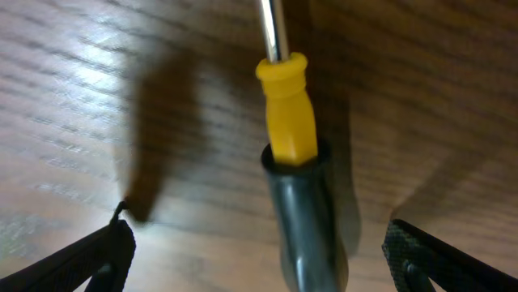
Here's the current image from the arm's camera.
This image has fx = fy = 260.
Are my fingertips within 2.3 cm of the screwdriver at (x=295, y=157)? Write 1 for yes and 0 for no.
0
